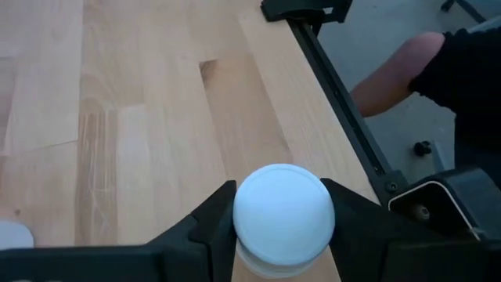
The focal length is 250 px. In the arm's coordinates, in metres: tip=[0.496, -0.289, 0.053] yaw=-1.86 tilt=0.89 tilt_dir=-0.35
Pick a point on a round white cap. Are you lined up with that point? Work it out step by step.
Round white cap: pixel (244, 211)
Where the gripper would land if it went straight down: (276, 187)
Gap right in the image ≈ -0.014 m
Gap up in the image ≈ -0.016 m
Image right, in the arm's axes = (cos(yaw), sin(yaw)) = (cos(-1.86), sin(-1.86)) = (-0.285, -0.958)
Image up, in the arm's axes = (-sin(yaw), cos(yaw)) = (0.958, -0.285)
Move = gap right × image right + gap up × image up = -0.014 × (-0.285, -0.958) + (-0.016) × (0.958, -0.285) = (-0.011, 0.018) m
New position = tip + move = (0.496, -0.289) + (-0.011, 0.018) = (0.485, -0.271) m
Length of the move = √((-0.011)² + 0.018²) = 0.021 m
Lined up (within 0.02 m)? 0.021 ≥ 0.02, so no
